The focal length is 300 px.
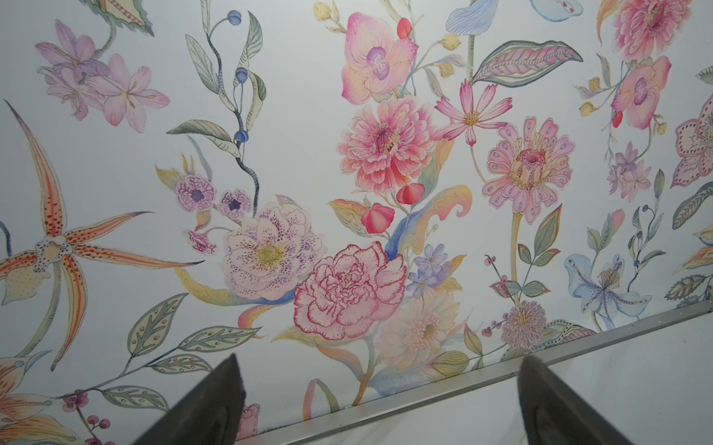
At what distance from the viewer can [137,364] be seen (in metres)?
0.385

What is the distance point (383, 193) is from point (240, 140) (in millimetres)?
173

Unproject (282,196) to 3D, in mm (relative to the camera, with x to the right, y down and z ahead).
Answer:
(-84, -30, 357)

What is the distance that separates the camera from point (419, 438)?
0.393 metres

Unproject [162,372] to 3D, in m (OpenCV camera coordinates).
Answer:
(-0.232, 0.168, 0.395)

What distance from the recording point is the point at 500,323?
0.492 m

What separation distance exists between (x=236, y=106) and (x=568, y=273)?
1.826 ft

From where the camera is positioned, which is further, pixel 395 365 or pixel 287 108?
pixel 395 365

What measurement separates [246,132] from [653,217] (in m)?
0.665

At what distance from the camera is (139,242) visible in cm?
34.1

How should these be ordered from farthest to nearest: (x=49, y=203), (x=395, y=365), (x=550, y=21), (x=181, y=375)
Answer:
(x=395, y=365) > (x=181, y=375) > (x=550, y=21) > (x=49, y=203)

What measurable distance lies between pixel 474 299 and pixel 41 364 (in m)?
0.533

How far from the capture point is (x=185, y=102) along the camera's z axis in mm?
305

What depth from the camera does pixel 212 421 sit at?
0.279 ft

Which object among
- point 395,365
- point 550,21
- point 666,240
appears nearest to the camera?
point 550,21

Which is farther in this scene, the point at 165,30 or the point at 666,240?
the point at 666,240

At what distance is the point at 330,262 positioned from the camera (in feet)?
1.304

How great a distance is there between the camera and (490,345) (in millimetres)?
497

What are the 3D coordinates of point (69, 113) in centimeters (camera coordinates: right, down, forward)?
(-25.9, -9.4, 29.1)

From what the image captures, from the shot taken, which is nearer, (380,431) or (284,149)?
(284,149)

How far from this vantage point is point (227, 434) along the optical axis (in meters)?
0.093

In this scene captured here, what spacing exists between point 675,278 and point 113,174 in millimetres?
910

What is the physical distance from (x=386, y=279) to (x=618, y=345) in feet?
1.355
